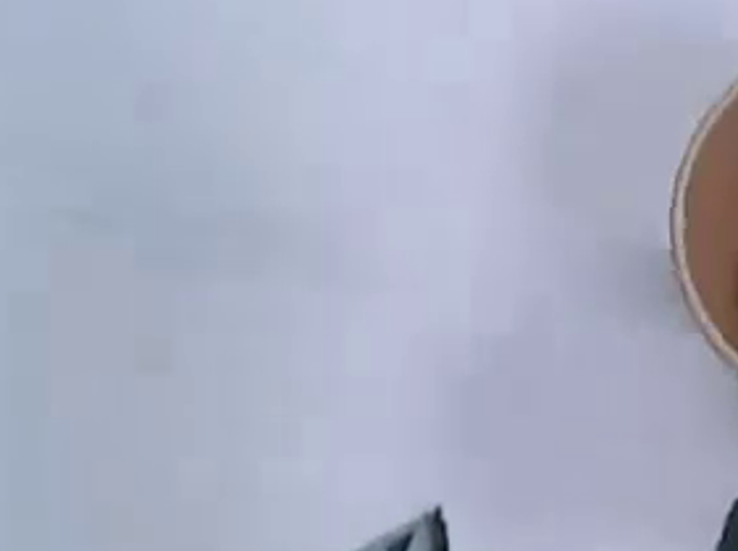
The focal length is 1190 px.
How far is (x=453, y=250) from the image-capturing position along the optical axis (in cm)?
29.8

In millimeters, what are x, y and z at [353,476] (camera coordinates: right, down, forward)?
(-4, 50, 296)

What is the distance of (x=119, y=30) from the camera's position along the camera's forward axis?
13.05 inches

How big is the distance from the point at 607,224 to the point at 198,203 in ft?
0.350

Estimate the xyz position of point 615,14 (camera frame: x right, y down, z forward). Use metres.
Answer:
(0.061, -0.065, 0.295)

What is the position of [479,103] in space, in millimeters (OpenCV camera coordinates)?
(28, -43, 302)

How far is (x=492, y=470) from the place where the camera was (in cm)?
28.7

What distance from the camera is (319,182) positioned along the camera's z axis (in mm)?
310

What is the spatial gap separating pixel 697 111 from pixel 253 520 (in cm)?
15.0

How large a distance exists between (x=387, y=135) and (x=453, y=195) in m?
0.024

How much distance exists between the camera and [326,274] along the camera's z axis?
0.306 metres

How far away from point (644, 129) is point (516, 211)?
0.037 metres

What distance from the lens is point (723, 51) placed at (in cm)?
28.7

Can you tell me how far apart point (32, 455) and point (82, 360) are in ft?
0.091

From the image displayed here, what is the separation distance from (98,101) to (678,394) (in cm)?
17.1

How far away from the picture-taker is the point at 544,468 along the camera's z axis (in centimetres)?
28.4

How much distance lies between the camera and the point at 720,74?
28.6 cm

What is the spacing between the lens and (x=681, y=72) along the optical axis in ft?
0.947
